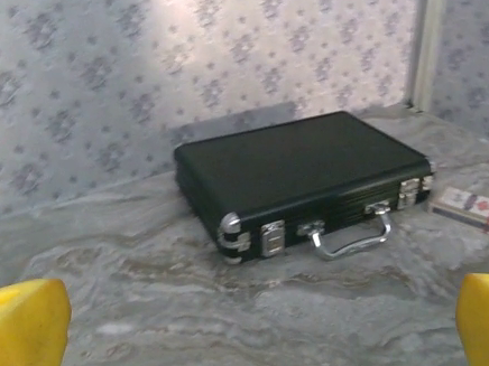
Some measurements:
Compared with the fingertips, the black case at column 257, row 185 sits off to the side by 0.2 centimeters to the left.
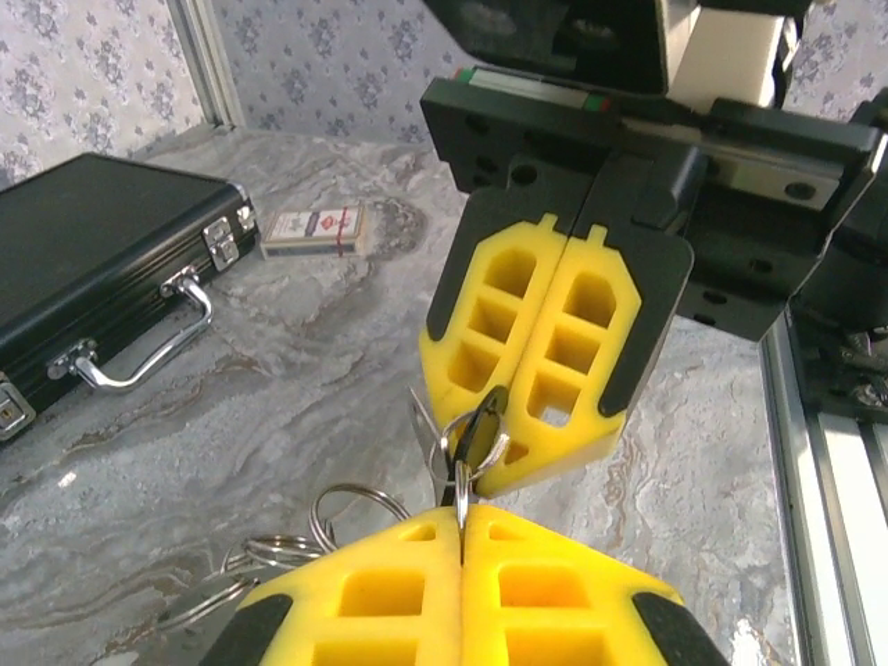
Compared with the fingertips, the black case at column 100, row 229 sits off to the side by 27.3 centimeters to the left.
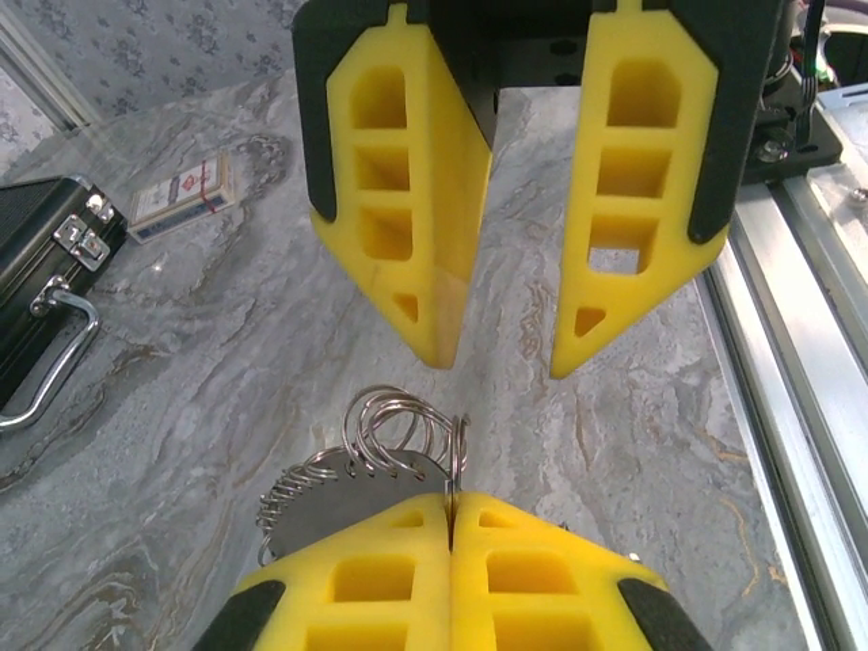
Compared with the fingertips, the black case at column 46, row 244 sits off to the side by 29.3 centimeters to the left.
